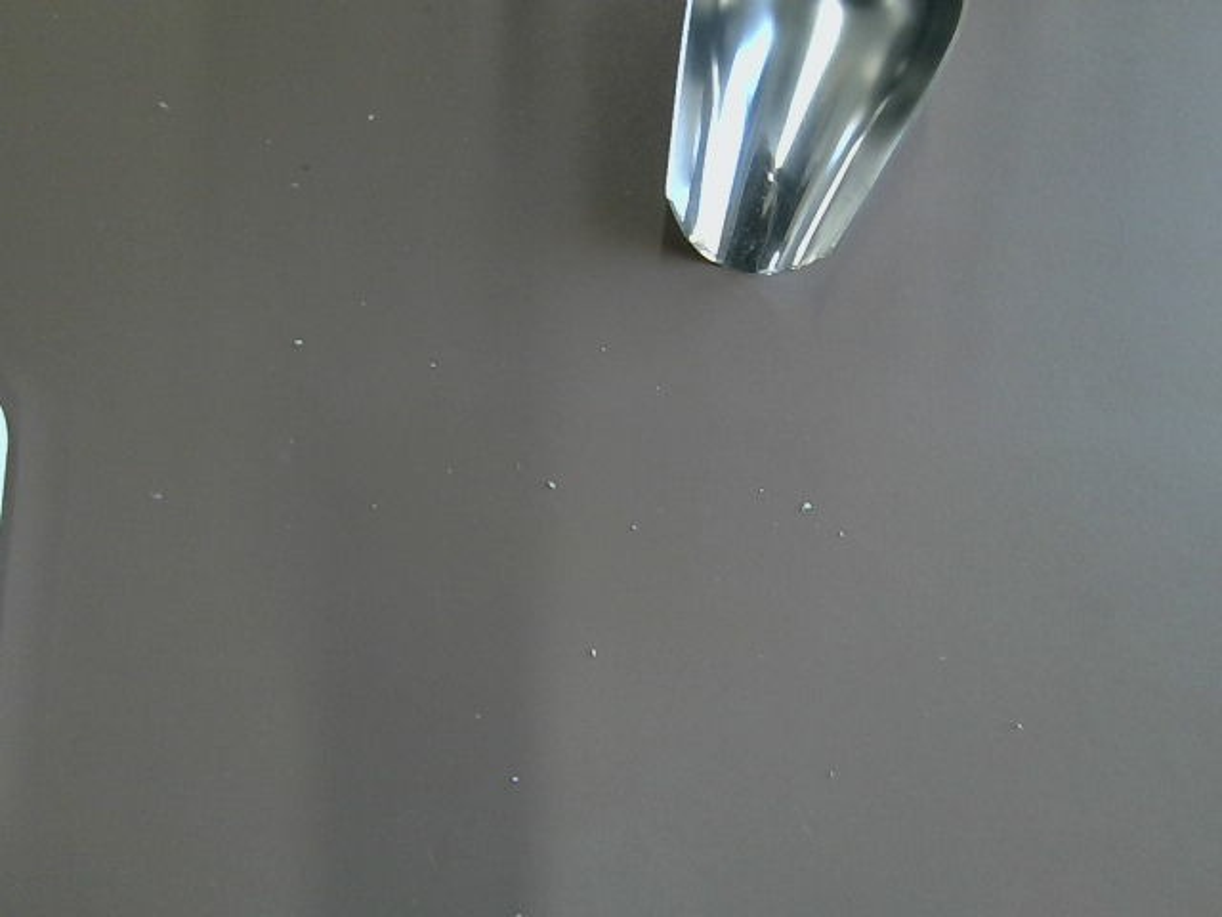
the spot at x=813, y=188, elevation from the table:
20mm.
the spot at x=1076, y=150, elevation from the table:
0mm.
